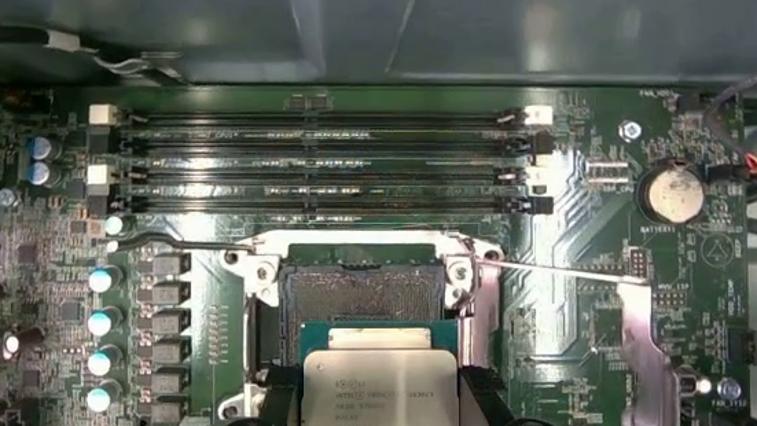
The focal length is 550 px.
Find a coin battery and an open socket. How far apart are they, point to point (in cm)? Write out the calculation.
Coin battery: pixel (672, 193), depth ≈ 19.4 cm
Open socket: pixel (366, 303), depth ≈ 19.3 cm
Offset across the image ≈ 11.7 cm
Depth offset = 19.4 - 19.3 = 0.1 cm
Distance = √(offset across the image² + depth offset²) = √(11.7² + 0.1²) = 11.7 cm
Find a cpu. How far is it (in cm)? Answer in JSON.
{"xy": [379, 417], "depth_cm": 15.0}
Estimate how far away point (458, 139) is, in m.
0.197
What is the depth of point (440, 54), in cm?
16.8
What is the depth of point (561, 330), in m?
0.198
